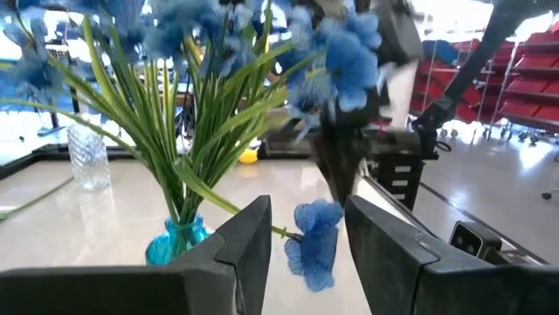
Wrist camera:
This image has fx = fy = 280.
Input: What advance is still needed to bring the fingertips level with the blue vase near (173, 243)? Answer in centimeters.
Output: 9.6
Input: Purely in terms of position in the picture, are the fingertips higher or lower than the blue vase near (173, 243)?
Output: higher
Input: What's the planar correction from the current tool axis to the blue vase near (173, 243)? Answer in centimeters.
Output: 9.9 left, 8.7 down
